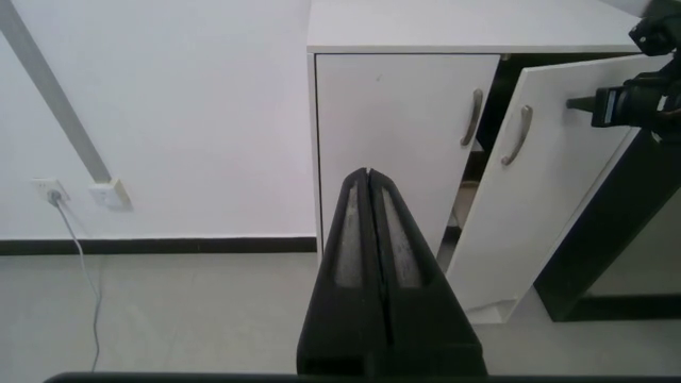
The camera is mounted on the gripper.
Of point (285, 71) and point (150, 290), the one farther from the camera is point (150, 290).
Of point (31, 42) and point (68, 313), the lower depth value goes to point (31, 42).
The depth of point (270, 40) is 70.7 centimetres.
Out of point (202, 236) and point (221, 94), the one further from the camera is point (202, 236).
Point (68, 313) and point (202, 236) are 42.1 centimetres apart.
